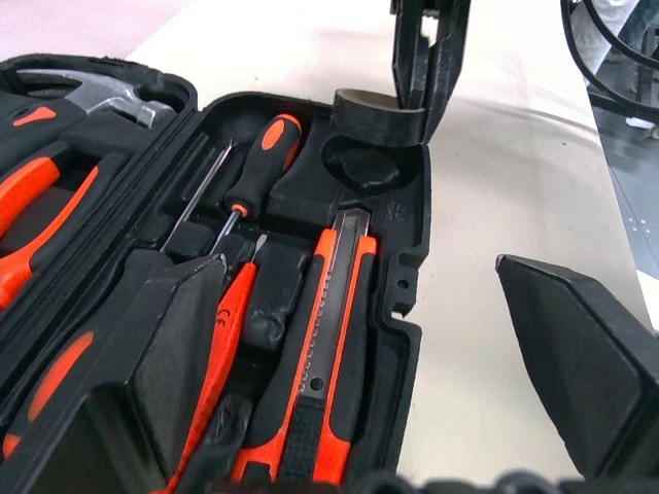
Checking: how far is the utility knife @ x=336, y=310 from my camera right now in centimeters? No need to be exact. Answer: around 17 cm
Between the black-and-orange screwdriver @ x=262, y=160 and pixel x=110, y=296, what's the distance in centimeters? No need to be exact. Answer: around 11 cm
What's the z-distance of pixel x=113, y=206 from the camera in centimeters? No need to be exact. Answer: around 19 cm
Depth-wise, how much farther is pixel x=265, y=147 than pixel x=413, y=342 in centimeters? No need to be exact. Answer: around 7 cm
